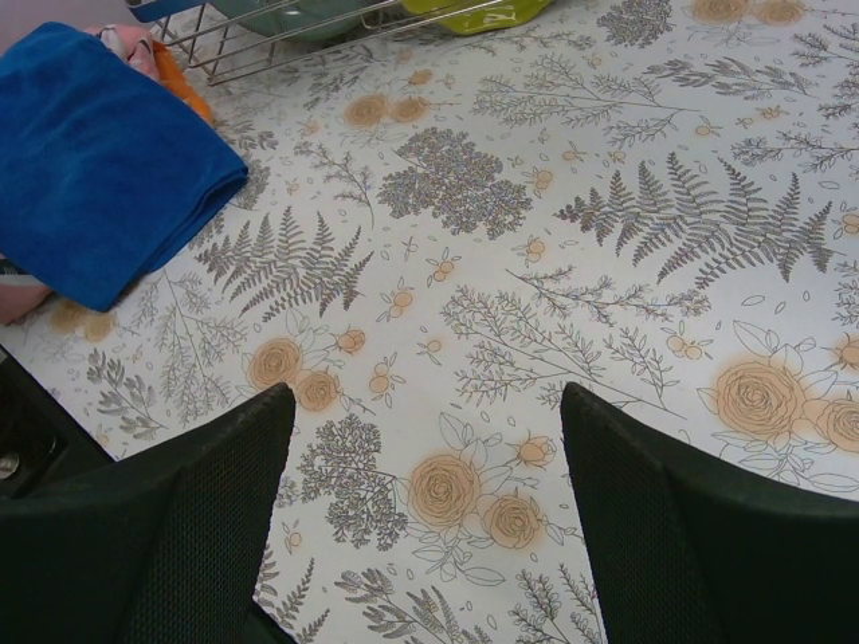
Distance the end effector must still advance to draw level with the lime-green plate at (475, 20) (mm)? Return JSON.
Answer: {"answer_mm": 409}
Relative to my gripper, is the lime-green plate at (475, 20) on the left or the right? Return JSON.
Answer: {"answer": "right"}
